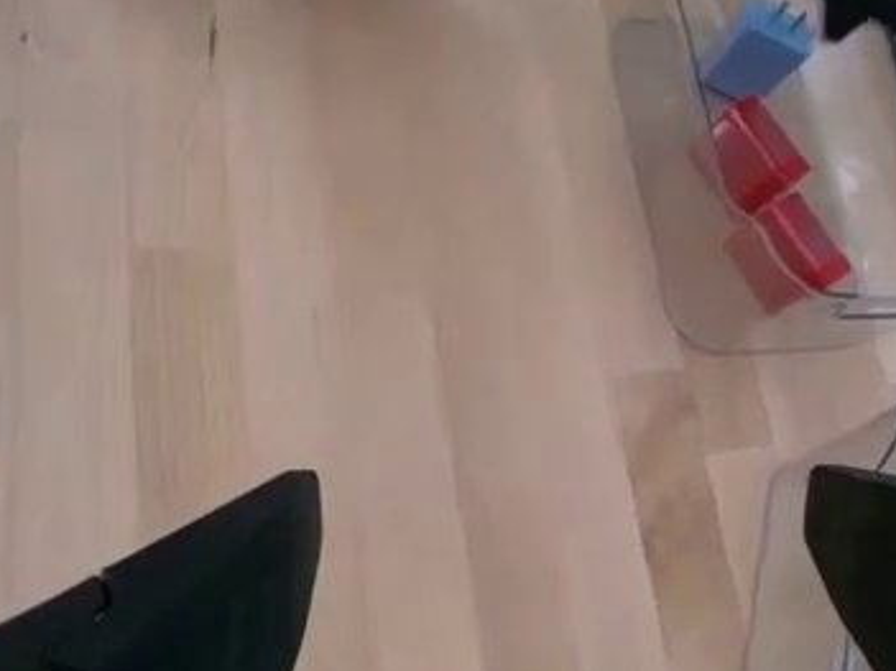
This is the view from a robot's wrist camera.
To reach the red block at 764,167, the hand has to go right.
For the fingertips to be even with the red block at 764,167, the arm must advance 38.7 centimetres.
